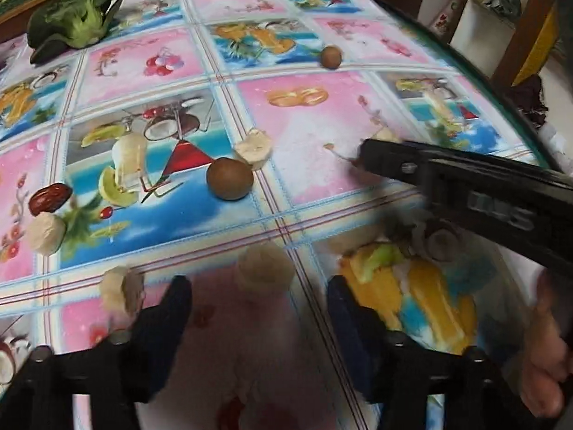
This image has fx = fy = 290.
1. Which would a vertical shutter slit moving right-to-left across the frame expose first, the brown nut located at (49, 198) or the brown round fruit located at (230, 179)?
the brown round fruit
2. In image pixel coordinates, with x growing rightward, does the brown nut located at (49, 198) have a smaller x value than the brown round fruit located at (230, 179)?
yes
